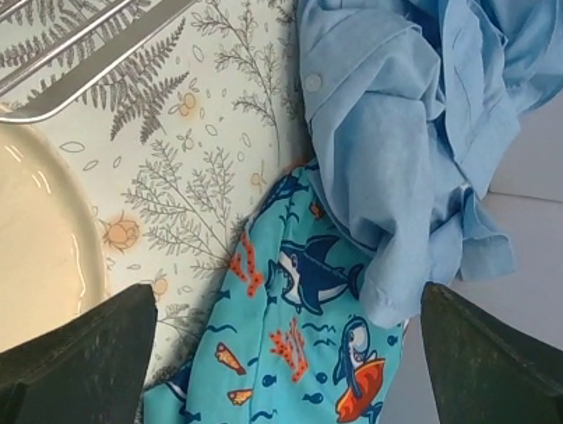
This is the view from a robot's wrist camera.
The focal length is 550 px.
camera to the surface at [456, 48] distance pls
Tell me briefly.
The surface at [456, 48] has a depth from the camera of 19.2 inches.
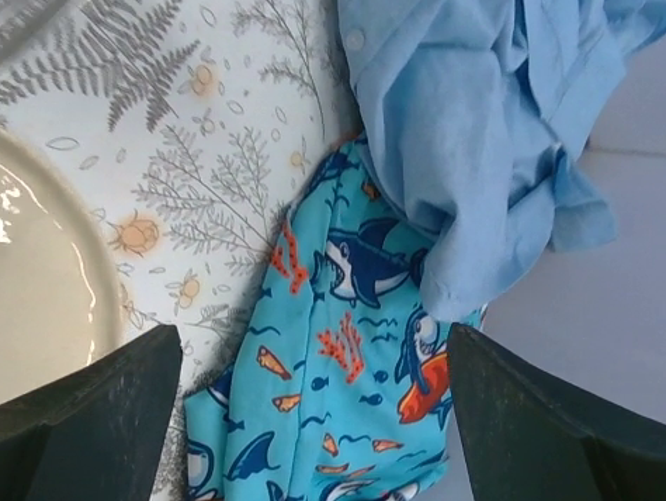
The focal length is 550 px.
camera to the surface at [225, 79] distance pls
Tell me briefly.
The surface at [225, 79] has a depth from the camera of 11.0 inches.
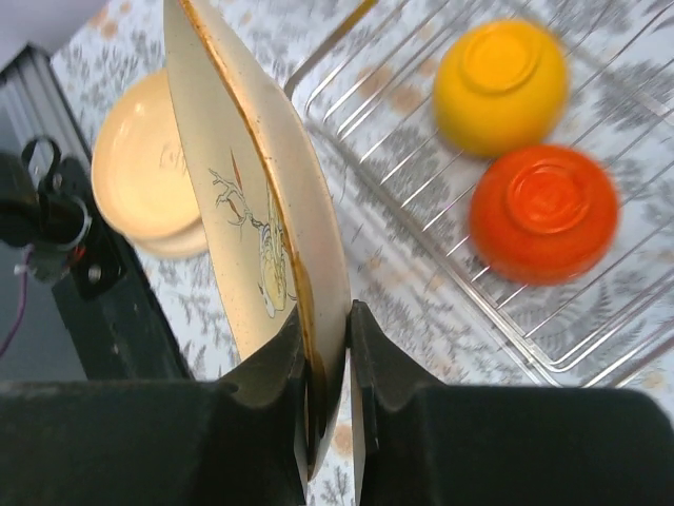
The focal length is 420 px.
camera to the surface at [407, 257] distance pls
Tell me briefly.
The surface at [407, 257] has a depth from the camera of 15.2 inches.
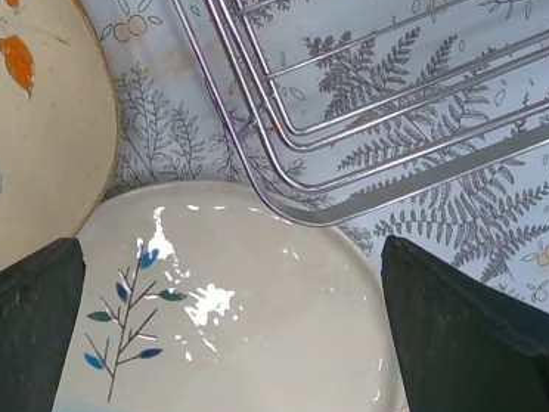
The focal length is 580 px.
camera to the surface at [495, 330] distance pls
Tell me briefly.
The surface at [495, 330] has a depth from the camera of 3.5 inches.
